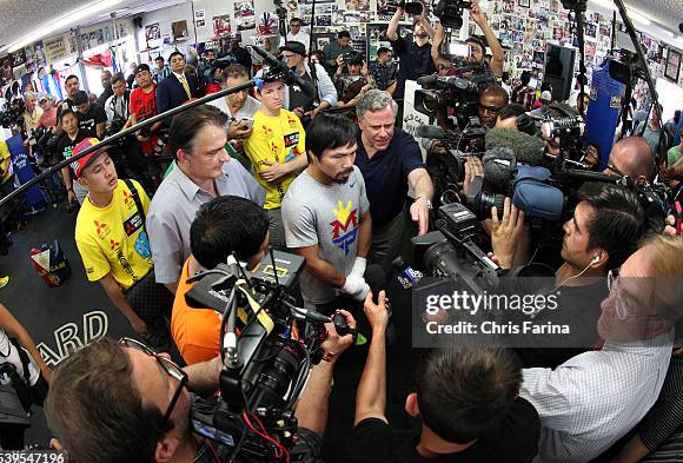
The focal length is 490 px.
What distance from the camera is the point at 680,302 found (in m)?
1.31

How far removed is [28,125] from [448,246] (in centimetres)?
559

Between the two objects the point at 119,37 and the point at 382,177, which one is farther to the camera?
the point at 119,37

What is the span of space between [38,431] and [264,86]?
2.14m

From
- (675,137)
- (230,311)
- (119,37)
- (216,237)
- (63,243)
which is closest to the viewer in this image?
(230,311)

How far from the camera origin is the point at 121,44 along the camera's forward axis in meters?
7.84

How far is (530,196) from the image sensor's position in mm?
1789

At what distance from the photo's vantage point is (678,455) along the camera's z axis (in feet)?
4.38

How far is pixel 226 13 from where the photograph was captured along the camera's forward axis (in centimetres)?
850

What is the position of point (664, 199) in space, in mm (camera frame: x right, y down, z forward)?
(1267, -125, 1910)

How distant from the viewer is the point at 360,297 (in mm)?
2273

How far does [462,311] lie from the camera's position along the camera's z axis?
1558 millimetres

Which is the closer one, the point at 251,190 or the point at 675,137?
the point at 251,190

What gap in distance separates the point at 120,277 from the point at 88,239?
10.2 inches

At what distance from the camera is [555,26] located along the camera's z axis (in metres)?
5.21

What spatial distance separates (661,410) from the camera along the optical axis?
54.9 inches

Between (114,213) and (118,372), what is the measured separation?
4.76 feet

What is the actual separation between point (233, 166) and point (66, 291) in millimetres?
2209

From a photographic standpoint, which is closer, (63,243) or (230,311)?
(230,311)

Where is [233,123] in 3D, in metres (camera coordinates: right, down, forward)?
(-0.62, -0.63, 2.86)

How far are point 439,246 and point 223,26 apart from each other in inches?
321

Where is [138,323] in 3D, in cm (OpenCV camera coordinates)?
(-100, 45, 242)

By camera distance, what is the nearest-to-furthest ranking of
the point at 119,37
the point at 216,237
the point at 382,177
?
the point at 216,237 → the point at 382,177 → the point at 119,37
